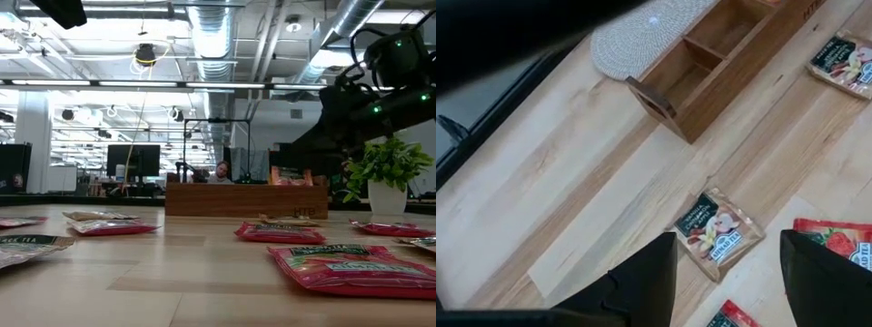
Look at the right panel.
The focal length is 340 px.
Would you say the pale sachet at pixel (717,229) is less than 10 cm from the gripper's fingertips?
A. Yes B. No
B
